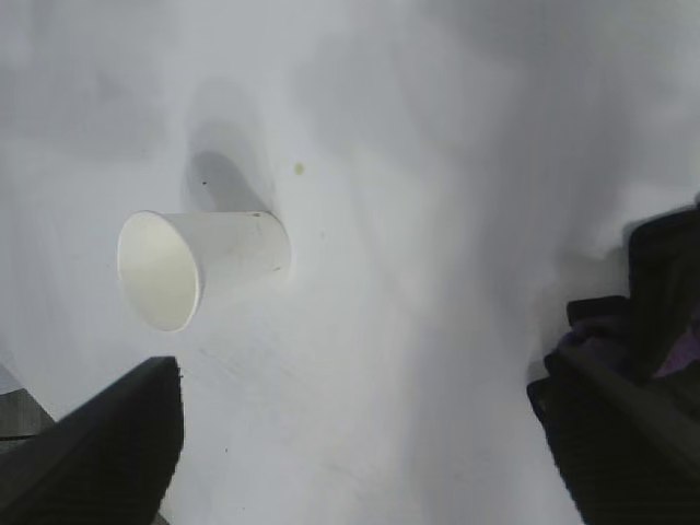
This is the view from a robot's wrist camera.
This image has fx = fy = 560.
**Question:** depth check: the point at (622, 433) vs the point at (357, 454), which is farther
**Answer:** the point at (357, 454)

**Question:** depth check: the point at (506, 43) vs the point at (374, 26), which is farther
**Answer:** the point at (374, 26)

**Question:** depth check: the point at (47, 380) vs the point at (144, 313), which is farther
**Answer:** the point at (47, 380)

